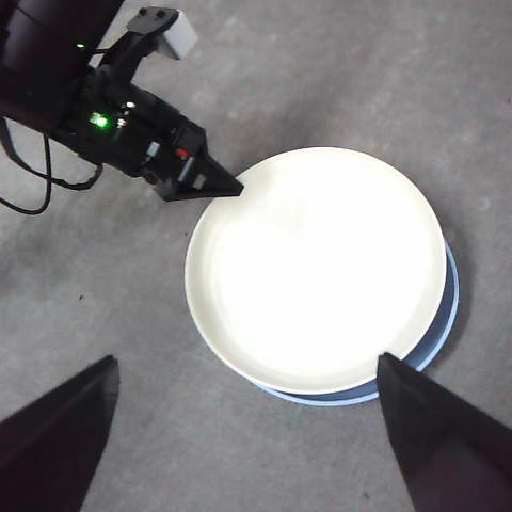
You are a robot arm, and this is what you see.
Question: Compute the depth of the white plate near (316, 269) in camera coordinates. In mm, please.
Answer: 406 millimetres

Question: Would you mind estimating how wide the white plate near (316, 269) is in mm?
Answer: 206 millimetres

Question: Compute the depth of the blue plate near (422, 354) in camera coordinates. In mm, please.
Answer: 342 millimetres

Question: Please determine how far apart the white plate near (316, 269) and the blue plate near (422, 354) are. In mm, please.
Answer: 109 millimetres

